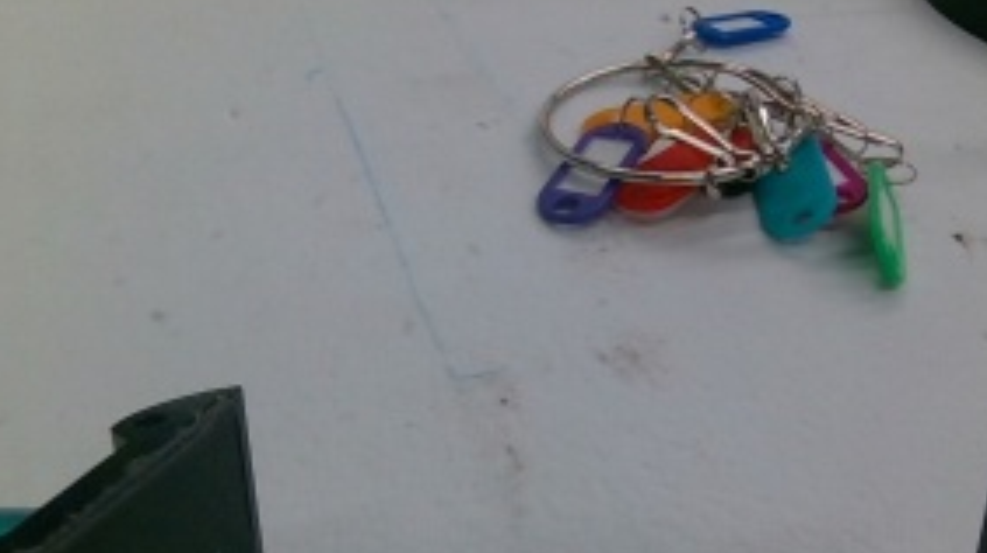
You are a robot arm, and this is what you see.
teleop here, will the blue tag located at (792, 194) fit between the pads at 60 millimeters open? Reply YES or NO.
YES.
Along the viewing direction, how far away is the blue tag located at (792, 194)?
It's roughly 228 millimeters from the lens.
